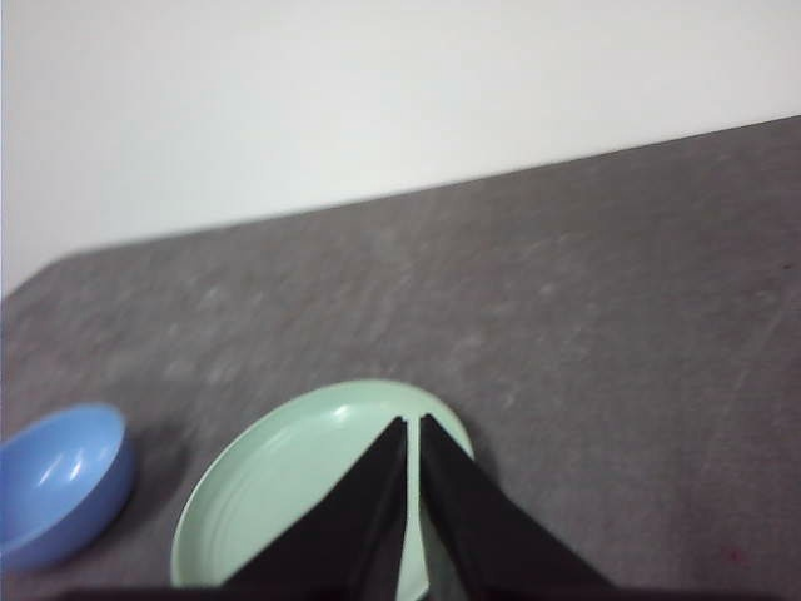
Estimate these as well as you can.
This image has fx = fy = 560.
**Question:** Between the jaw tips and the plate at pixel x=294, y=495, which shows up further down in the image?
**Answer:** In the image, the plate at pixel x=294, y=495 appears further down.

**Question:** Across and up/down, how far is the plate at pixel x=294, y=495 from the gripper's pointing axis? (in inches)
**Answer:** Go 3.2 in to the left and 7.9 in down.

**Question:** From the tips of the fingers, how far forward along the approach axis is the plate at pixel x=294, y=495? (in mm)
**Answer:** 218 mm ahead.

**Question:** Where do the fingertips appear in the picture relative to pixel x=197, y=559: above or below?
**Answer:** The fingertips appear above pixel x=197, y=559 in the picture.

